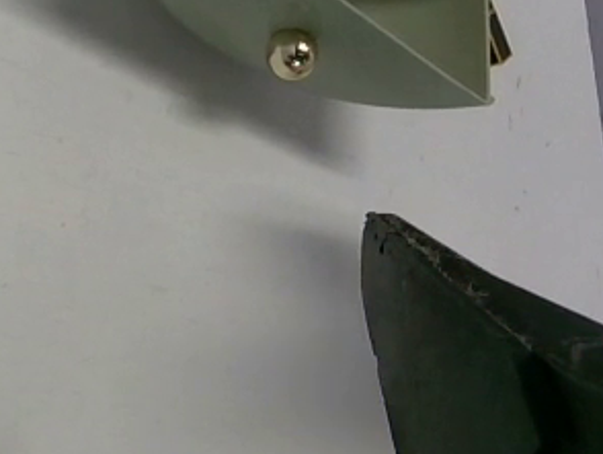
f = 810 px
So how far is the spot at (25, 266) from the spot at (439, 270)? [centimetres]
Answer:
22.4 cm
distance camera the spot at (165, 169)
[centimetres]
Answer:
36.4 cm
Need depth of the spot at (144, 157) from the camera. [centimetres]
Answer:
35.5 cm
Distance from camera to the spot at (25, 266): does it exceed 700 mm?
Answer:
nope
